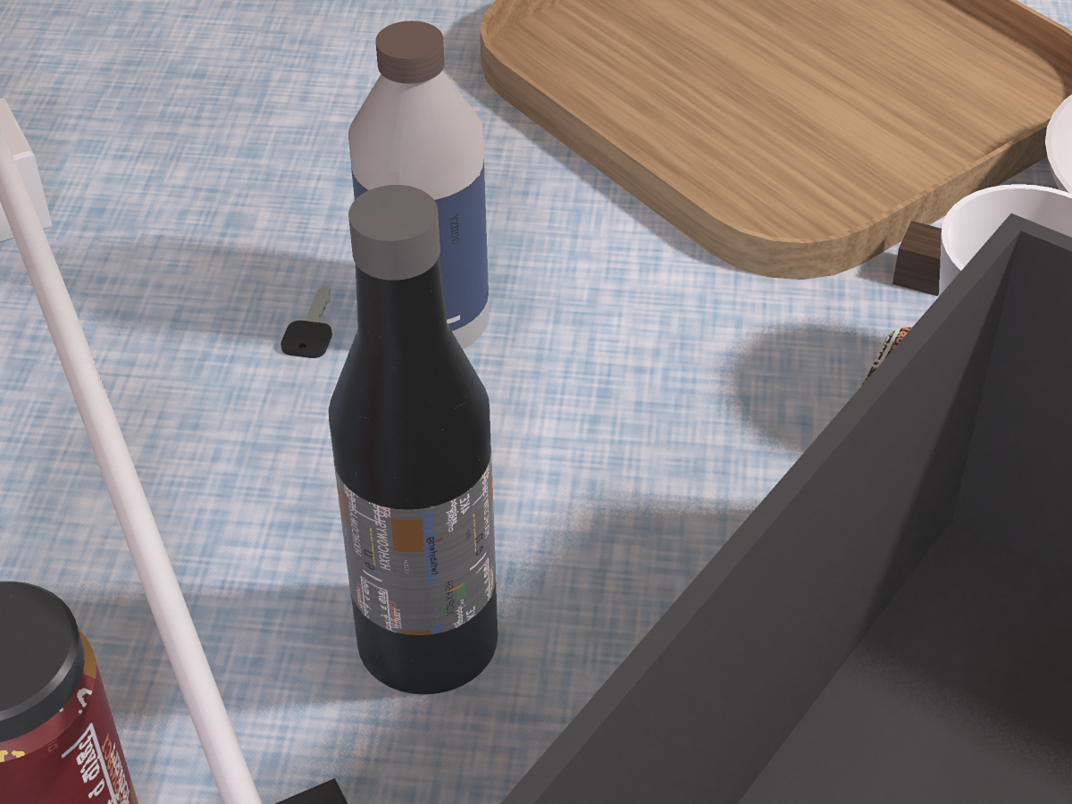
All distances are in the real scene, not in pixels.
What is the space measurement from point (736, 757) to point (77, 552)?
0.315m

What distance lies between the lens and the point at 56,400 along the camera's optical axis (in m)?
0.868

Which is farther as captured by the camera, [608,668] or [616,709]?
[608,668]

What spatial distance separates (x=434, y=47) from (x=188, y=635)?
318mm

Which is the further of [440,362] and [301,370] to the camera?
[301,370]

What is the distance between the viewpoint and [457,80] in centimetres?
105.5

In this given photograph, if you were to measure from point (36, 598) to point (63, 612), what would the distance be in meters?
0.012

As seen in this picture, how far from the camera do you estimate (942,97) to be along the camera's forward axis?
1.035 m

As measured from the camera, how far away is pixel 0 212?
939mm

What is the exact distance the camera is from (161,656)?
0.759 m

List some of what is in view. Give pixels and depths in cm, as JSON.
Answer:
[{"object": "bottle", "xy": [413, 460], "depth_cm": 64.6}]

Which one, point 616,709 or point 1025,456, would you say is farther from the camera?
point 1025,456

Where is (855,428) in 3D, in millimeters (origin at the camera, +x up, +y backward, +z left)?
(-9, -616, -109)

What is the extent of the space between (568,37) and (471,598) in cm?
47.6

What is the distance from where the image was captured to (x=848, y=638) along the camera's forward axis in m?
0.737

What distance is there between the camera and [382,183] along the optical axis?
0.816 m

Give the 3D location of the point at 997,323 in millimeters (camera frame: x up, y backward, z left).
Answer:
(31, -719, -185)

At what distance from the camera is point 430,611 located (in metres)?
0.706
